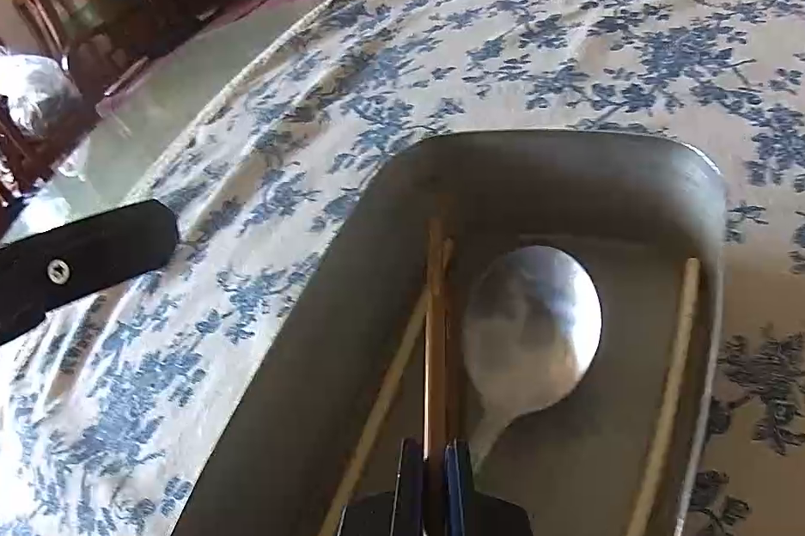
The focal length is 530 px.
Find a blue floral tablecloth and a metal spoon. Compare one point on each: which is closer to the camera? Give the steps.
Blue floral tablecloth: at (608, 33), depth ≈ 30.9 cm
Metal spoon: at (527, 333), depth ≈ 15.8 cm
Compare the depths: 15.8 < 30.9
Closer to the camera: metal spoon
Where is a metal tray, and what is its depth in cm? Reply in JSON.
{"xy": [643, 161], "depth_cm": 16.1}
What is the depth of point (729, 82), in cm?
24.0
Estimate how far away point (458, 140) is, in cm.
18.9
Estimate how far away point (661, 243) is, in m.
0.184
